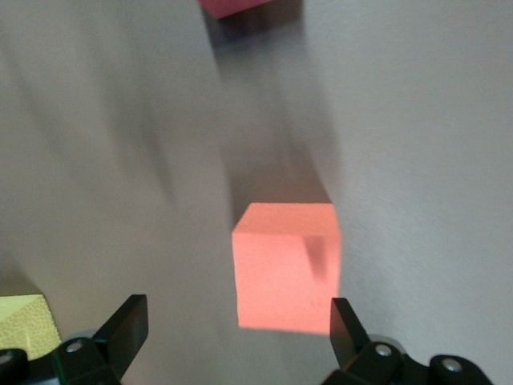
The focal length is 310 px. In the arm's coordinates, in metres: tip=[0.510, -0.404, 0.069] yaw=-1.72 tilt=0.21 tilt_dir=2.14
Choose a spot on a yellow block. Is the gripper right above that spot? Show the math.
Yellow block: pixel (27, 325)
Where the gripper would land: (246, 293)
Gap right in the picture ≈ -0.202 m
Gap up in the picture ≈ -0.067 m
Picture right, in the arm's axes = (cos(yaw), sin(yaw)) = (cos(-1.72), sin(-1.72)) = (-0.149, -0.989)
Picture up, in the arm's axes = (-sin(yaw), cos(yaw)) = (0.989, -0.149)
Move = gap right × picture right + gap up × picture up = -0.202 × (-0.149, -0.989) + (-0.067) × (0.989, -0.149) = (-0.036, 0.210) m
Goal = tip + move = (0.510, -0.404) + (-0.036, 0.210) = (0.474, -0.194) m
Distance to move = √((-0.036)² + 0.210²) = 0.213 m
Lined up (within 0.02 m)? 0.213 ≥ 0.02, so no
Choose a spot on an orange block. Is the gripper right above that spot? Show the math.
Orange block: pixel (287, 244)
Where the gripper would land: (246, 293)
Gap right in the picture ≈ 0.024 m
Gap up in the picture ≈ 0.033 m
Picture right, in the arm's axes = (cos(yaw), sin(yaw)) = (cos(-1.72), sin(-1.72)) = (-0.149, -0.989)
Picture up, in the arm's axes = (-sin(yaw), cos(yaw)) = (0.989, -0.149)
Move = gap right × picture right + gap up × picture up = 0.024 × (-0.149, -0.989) + 0.033 × (0.989, -0.149) = (0.029, -0.029) m
Goal = tip + move = (0.510, -0.404) + (0.029, -0.029) = (0.539, -0.433) m
Distance to move = √(0.029² + (-0.029)²) = 0.041 m
Lined up (within 0.02 m)? 0.041 ≥ 0.02, so no
